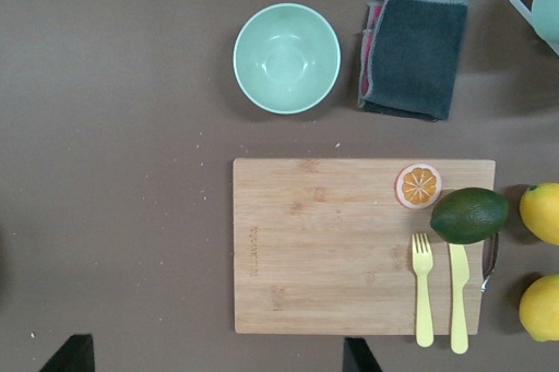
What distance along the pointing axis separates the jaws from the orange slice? about 36.6 centimeters
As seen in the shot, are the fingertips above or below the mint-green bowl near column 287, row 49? below
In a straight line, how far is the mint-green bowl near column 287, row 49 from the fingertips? about 41.8 centimeters
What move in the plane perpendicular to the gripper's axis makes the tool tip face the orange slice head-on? right 22.4 centimeters and up 3.0 centimeters
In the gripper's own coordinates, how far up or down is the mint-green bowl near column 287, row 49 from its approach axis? up 19.2 centimeters
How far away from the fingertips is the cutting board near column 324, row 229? about 39.6 centimeters
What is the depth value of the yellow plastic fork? about 53.7 centimeters
